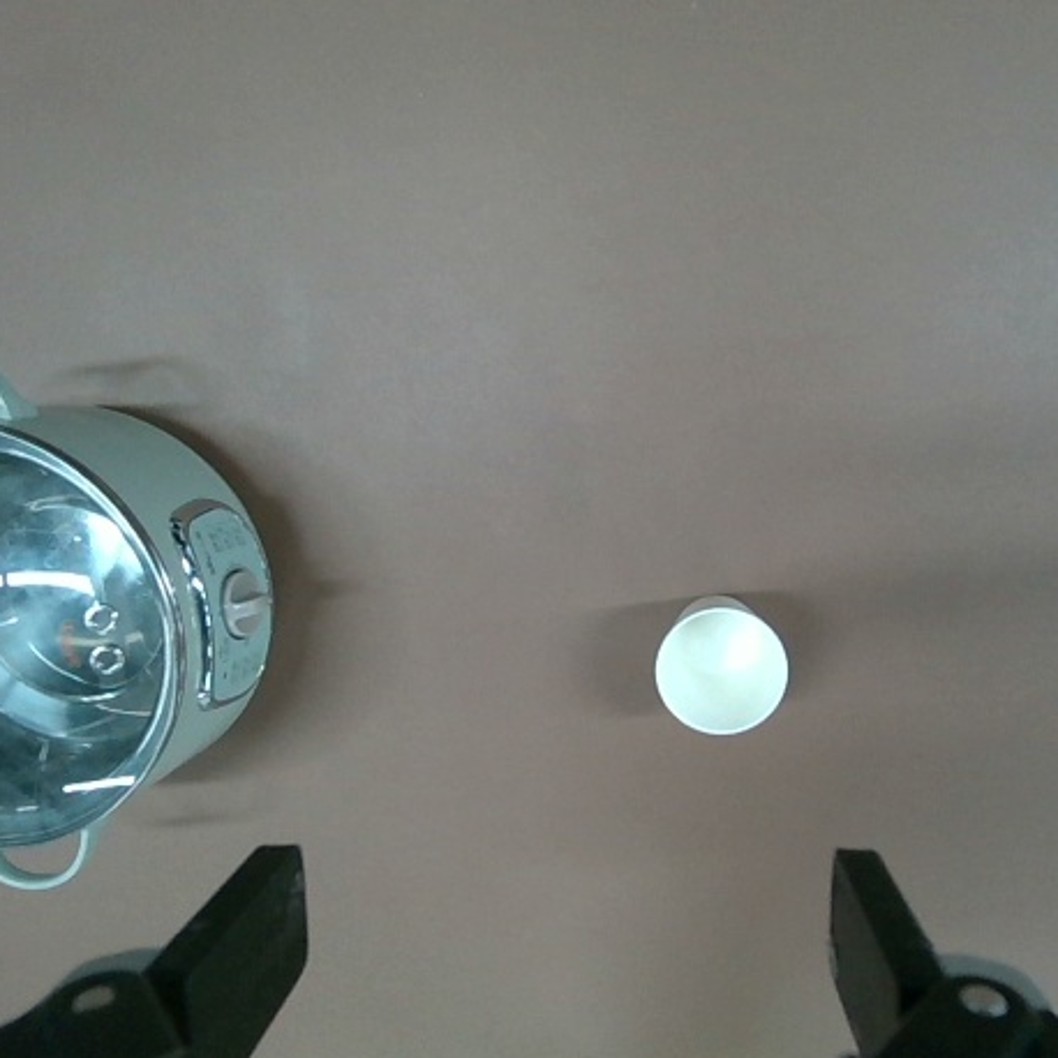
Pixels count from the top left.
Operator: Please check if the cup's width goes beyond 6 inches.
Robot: nope
